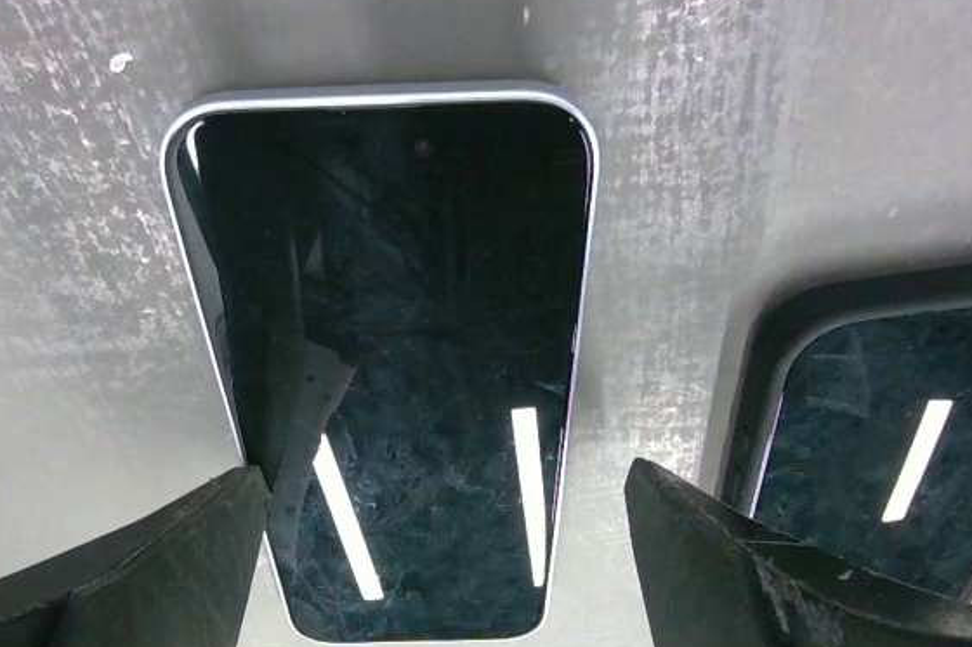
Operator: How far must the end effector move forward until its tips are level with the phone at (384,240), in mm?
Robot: 13
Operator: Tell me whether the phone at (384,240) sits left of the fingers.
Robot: yes
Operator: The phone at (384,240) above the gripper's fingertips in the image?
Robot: yes
